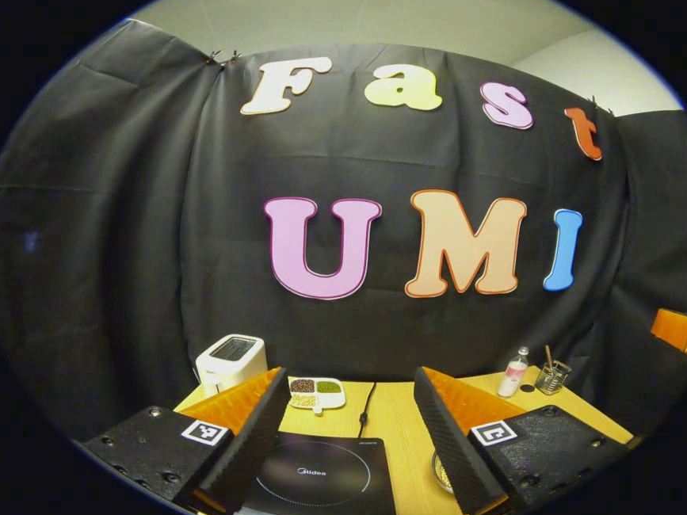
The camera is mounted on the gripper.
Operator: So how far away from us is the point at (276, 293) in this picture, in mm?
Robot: It's roughly 663 millimetres from the lens.
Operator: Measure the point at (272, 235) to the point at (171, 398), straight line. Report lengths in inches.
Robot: That's roughly 30.8 inches.
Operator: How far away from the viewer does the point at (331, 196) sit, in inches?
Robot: 24.0 inches or so.
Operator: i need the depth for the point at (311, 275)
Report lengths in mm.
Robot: Roughly 640 millimetres.
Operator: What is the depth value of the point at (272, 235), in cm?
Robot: 64.4 centimetres or so.
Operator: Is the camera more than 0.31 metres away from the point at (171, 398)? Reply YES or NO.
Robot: YES.
